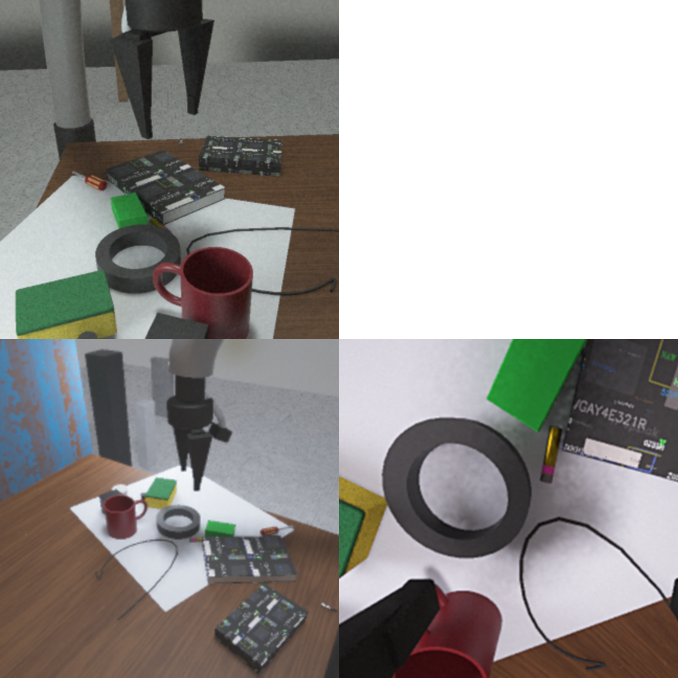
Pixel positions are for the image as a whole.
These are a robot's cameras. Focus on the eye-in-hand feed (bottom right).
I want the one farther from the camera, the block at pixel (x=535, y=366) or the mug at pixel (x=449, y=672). the mug
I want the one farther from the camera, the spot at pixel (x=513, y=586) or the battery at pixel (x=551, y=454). the spot at pixel (x=513, y=586)
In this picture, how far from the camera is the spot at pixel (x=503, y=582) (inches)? approximately 11.4 inches
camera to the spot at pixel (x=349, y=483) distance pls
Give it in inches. approximately 10.9 inches
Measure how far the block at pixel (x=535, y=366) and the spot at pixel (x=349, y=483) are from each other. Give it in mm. approximately 175 millimetres
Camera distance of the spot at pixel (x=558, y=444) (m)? approximately 0.240 metres
